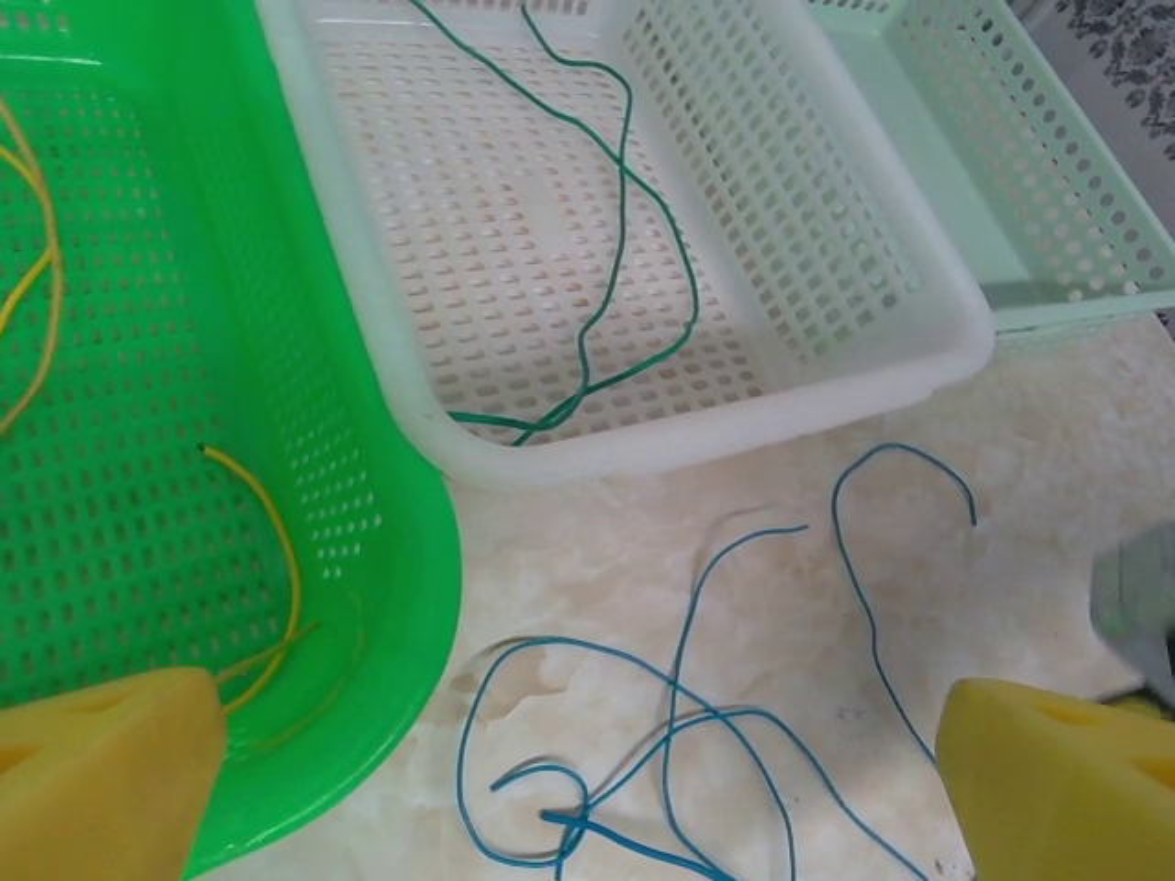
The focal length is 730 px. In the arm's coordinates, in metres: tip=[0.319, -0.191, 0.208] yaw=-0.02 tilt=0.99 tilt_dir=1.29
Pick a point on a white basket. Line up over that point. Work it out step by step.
White basket: pixel (470, 206)
Spot straight below the gripper: (381, 782)
Offset right in the image ≈ 0.009 m
Offset up in the image ≈ 0.267 m
Image right, in the arm's axes = (cos(yaw), sin(yaw)) = (cos(-0.02), sin(-0.02)) = (1.000, -0.020)
Image up, in the arm's axes = (-sin(yaw), cos(yaw)) = (0.020, 1.000)
Move = offset right × image right + offset up × image up = 0.009 × (1.000, -0.020) + 0.267 × (0.020, 1.000) = (0.014, 0.267) m
Target = tip + move = (0.319, -0.191) + (0.014, 0.267) = (0.333, 0.076) m
Length of the move = √(0.014² + 0.267²) = 0.267 m
Lined up to begin with (within 0.02 m)? 0.267 ≥ 0.02, so no
